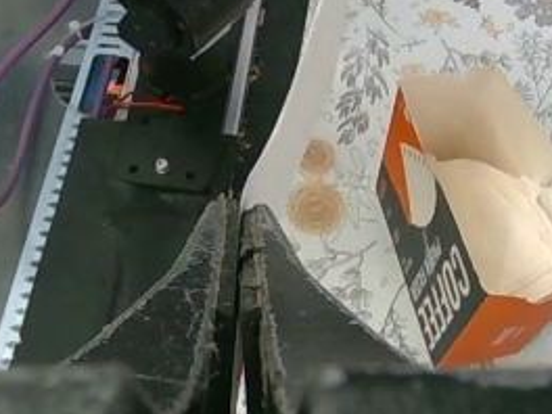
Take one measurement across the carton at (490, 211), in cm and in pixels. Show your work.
Real size ≈ 15.4 cm
Edges: (447, 76), (531, 339)
Size in pixels = √((531 − 447)² + (339 − 76)²) = 276 px
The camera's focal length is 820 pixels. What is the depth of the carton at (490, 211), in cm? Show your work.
Depth = focal length × real size / size in pixels = 820 × 15.4 / 276 = 45.8 cm
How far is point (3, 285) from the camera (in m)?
0.535
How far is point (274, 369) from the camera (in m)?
0.076
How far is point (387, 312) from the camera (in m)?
0.523
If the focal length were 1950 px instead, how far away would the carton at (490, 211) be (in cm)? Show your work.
Depth = focal length × real size / size in pixels = 1950 × 15.4 / 276 = 108.8 cm
